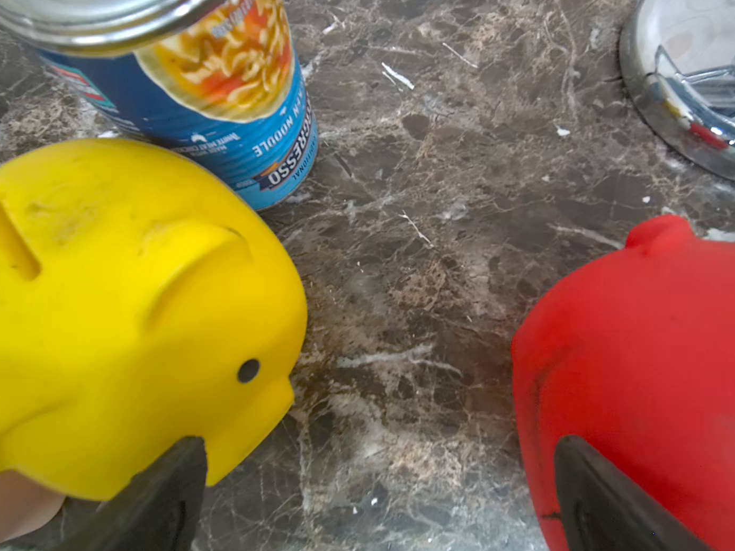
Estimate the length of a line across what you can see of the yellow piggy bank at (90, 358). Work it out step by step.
Real size: about 9.5 cm
Edge pixels: (80, 141), (97, 499)
Apparent size = sqrt((97 - 80)^2 + (499 - 141)^2) = 358 px
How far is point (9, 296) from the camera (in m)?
0.083
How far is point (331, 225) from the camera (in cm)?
19.5
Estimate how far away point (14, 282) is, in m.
0.084
